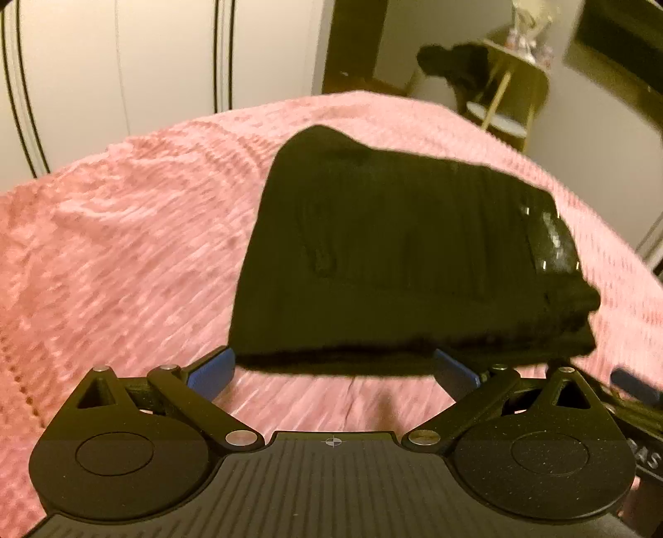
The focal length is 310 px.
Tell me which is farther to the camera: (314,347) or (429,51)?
(429,51)

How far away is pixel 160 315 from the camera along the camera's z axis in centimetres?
21.6

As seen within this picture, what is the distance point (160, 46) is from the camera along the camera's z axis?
29.16 inches

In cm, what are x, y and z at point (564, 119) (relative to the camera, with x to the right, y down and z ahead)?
(135.4, -91.9, 125.4)

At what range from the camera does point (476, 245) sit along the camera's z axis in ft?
0.816

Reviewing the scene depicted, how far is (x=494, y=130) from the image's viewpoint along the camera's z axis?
56.67 inches

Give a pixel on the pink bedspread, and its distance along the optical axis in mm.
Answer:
(124, 231), 260 mm

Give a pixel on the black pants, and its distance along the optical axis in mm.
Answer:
(398, 256), 238 mm

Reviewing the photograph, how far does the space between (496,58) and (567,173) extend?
813 millimetres

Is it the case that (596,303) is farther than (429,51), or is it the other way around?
(429,51)

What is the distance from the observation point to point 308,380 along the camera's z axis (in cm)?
20.4

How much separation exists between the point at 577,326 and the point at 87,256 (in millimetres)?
489

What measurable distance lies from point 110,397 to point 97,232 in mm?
275

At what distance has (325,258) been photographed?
0.754 feet

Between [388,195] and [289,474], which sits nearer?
[289,474]

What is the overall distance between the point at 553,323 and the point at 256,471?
249 mm

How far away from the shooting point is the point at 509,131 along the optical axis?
1.341m

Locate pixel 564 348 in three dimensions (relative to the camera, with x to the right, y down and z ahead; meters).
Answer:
(0.217, 0.068, 0.225)

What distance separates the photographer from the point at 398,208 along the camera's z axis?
0.866 feet
